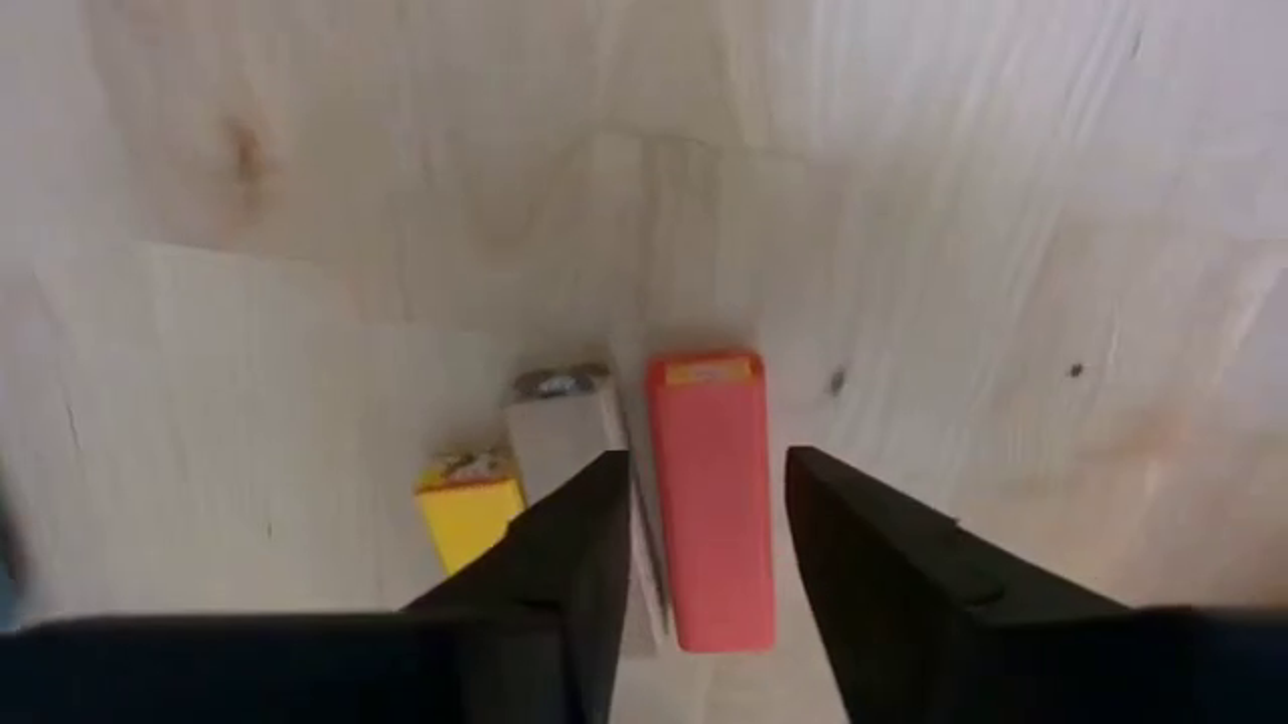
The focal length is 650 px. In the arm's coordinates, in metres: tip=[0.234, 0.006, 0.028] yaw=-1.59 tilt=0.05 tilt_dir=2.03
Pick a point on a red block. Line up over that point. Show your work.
Red block: pixel (705, 385)
Going straight down, the gripper lands at: (706, 413)
Offset right in the picture ≈ 0.000 m
Offset up in the picture ≈ 0.005 m
Picture right, in the arm's axes = (cos(yaw), sin(yaw)) = (cos(-1.59), sin(-1.59)) = (-0.019, -1.000)
Picture up, in the arm's axes = (-sin(yaw), cos(yaw)) = (1.000, -0.019)
Move = offset right × picture right + offset up × picture up = 0.000 × (-0.019, -1.000) + 0.005 × (1.000, -0.019) = (0.005, 0.000) m
Goal = tip + move = (0.234, 0.006) + (0.005, 0.000) = (0.239, 0.006) m
Length of the move = √(0.005² + 0.000²) = 0.005 m
Lined up already (within 0.02 m)? 0.005 < 0.02, so yes
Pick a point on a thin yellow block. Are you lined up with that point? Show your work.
Thin yellow block: pixel (467, 493)
Going straight down, the gripper lands at: (706, 413)
Offset right in the picture ≈ -0.051 m
Offset up in the picture ≈ -0.020 m
Picture right, in the arm's axes = (cos(yaw), sin(yaw)) = (cos(-1.59), sin(-1.59)) = (-0.019, -1.000)
Picture up, in the arm's axes = (-sin(yaw), cos(yaw)) = (1.000, -0.019)
Move = offset right × picture right + offset up × picture up = -0.051 × (-0.019, -1.000) + (-0.020) × (1.000, -0.019) = (-0.019, 0.051) m
Goal = tip + move = (0.234, 0.006) + (-0.019, 0.051) = (0.215, 0.057) m
Length of the move = √((-0.019)² + 0.051²) = 0.054 m
Lined up (within 0.02 m)? 0.054 ≥ 0.02, so no
